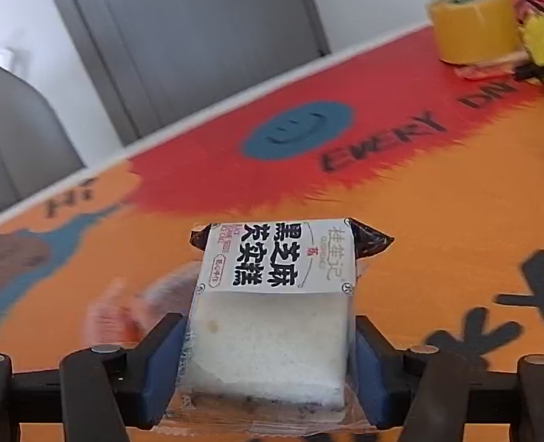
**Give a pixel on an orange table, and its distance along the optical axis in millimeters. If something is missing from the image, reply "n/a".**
(498, 241), 247mm

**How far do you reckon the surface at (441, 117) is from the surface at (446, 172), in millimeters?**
71

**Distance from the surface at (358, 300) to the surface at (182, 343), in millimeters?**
141

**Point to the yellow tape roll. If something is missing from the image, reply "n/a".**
(470, 20)

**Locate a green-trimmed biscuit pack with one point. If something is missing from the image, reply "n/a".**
n/a

